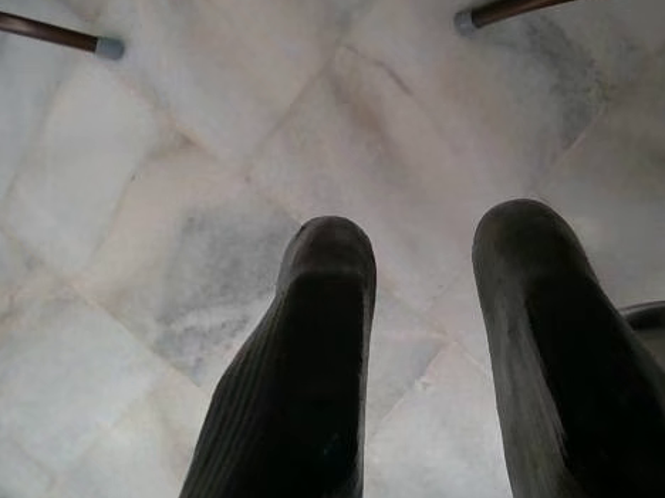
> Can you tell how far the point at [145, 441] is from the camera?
31.7 inches
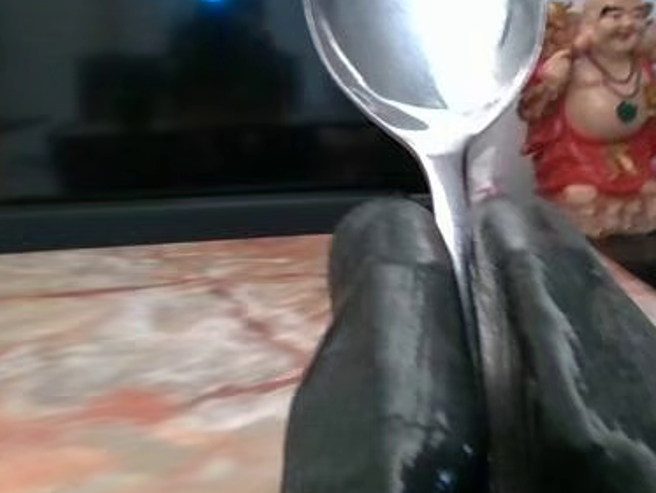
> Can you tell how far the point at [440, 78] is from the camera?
4.3 inches
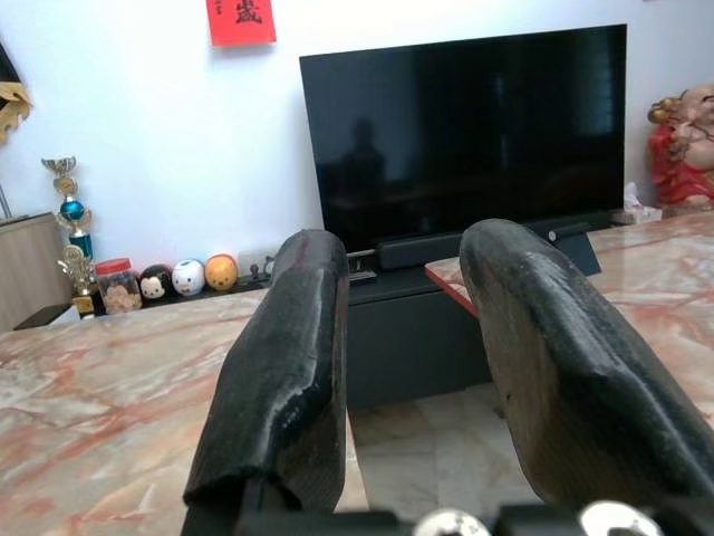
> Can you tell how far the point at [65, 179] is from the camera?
55.8 inches
